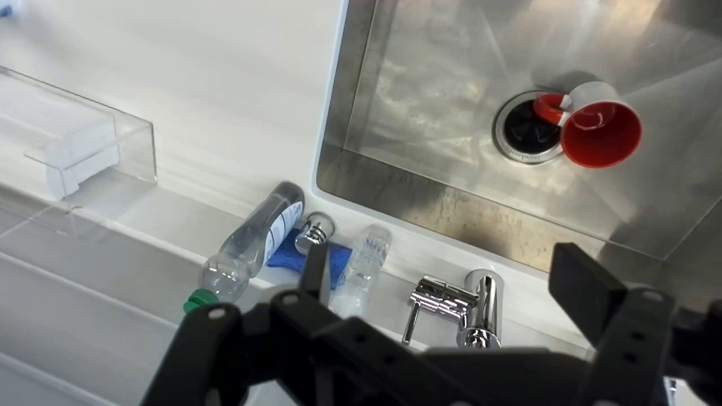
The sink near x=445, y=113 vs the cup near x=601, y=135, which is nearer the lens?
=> The cup, I think.
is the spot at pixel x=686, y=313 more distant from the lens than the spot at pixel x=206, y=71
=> no
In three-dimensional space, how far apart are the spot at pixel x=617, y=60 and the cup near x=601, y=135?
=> Around 0.100 m, point to point.
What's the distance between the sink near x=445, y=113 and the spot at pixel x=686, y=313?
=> Somewhere around 0.569 m.
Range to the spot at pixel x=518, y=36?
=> Somewhere near 0.568 m.
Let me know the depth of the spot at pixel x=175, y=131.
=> Estimated at 0.607 m.
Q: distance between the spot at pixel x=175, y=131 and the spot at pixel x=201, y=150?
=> Around 0.047 m, point to point.
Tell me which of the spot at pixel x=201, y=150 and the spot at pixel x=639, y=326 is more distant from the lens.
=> The spot at pixel x=201, y=150 sits farther back.
